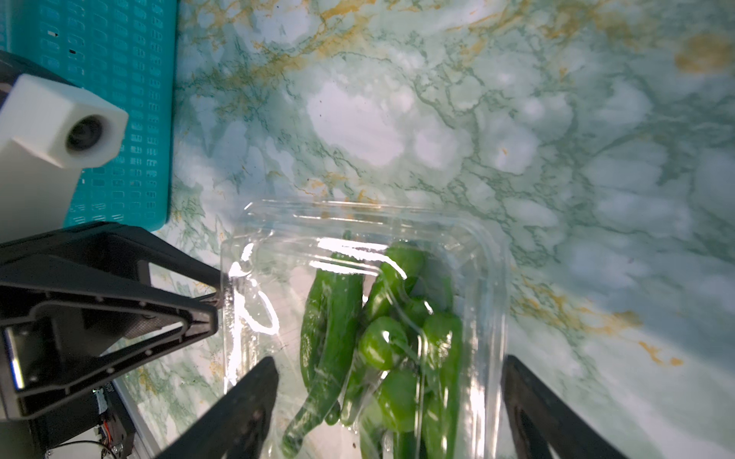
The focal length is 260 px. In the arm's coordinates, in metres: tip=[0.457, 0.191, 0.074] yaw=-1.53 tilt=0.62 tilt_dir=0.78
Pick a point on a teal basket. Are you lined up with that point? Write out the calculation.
Teal basket: pixel (105, 43)
Where the gripper would land if lowered straight down: (404, 343)
Error right in the image ≈ -0.270 m
Error up in the image ≈ 0.190 m
Image right, in the arm's axes = (cos(yaw), sin(yaw)) = (cos(-1.53), sin(-1.53)) = (0.041, -0.999)
Image up, in the arm's axes = (-sin(yaw), cos(yaw)) = (0.999, 0.041)
Move = error right · image right + error up · image up = -0.270 · (0.041, -0.999) + 0.190 · (0.999, 0.041) = (0.179, 0.278) m
Goal = tip + move = (0.457, 0.191) + (0.179, 0.278) = (0.636, 0.469) m
Distance to move = √(0.179² + 0.278²) = 0.331 m
Lined up (within 0.02 m)? 0.331 ≥ 0.02, so no
